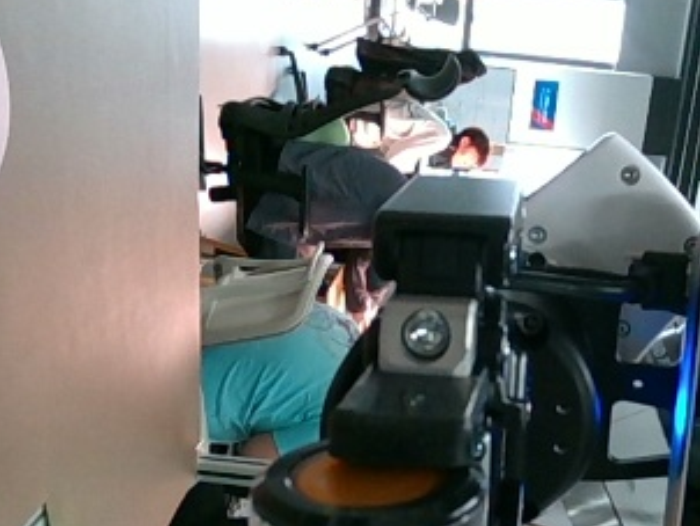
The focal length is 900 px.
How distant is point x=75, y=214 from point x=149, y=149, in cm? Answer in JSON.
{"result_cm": 26.1}

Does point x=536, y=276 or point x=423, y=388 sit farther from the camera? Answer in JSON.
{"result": "point x=536, y=276"}

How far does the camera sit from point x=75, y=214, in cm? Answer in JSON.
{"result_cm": 108.9}

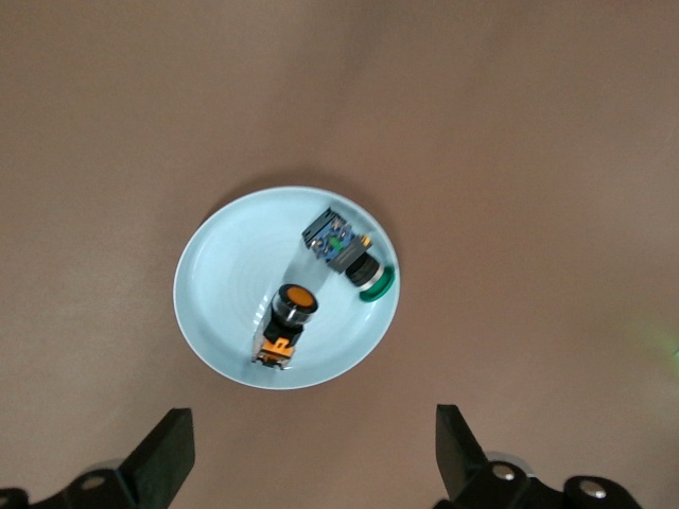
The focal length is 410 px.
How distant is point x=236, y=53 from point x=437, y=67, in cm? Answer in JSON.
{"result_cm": 15.0}

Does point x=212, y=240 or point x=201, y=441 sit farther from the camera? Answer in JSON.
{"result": "point x=201, y=441"}

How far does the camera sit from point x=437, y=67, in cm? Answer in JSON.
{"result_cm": 31.5}

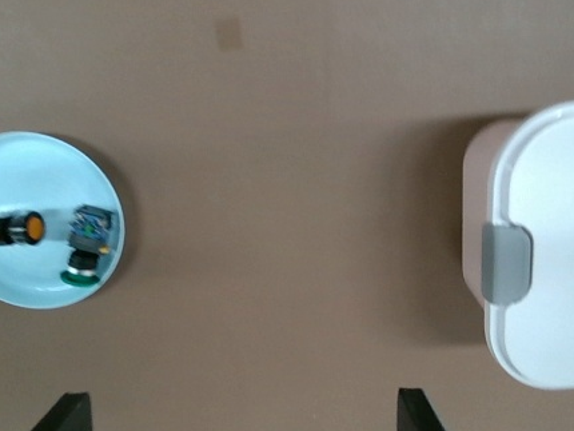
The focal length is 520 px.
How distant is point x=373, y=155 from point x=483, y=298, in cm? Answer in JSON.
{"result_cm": 18.5}

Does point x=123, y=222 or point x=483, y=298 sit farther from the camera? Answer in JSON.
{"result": "point x=123, y=222"}

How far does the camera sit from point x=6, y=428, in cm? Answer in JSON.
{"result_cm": 60.1}

